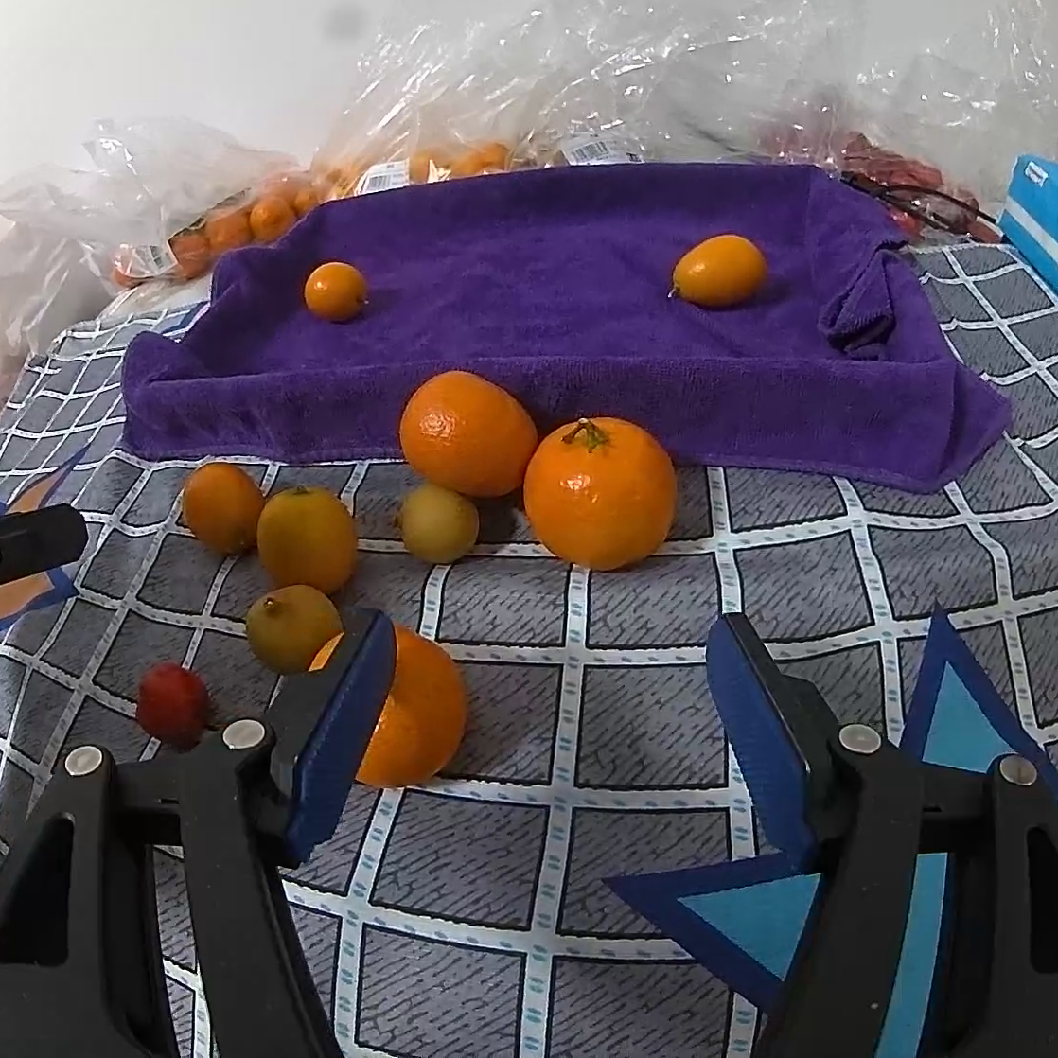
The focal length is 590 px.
(1) To centre the small red fruit at pixel column 173, row 701 in a zoomed-in view, which direction should the view window pan, left or right?
Solution: Left
(2) If the small red fruit at pixel column 173, row 701 slides left in the image, does the sideways gap between it and the large orange at pixel column 599, row 483 get smaller?
Solution: No
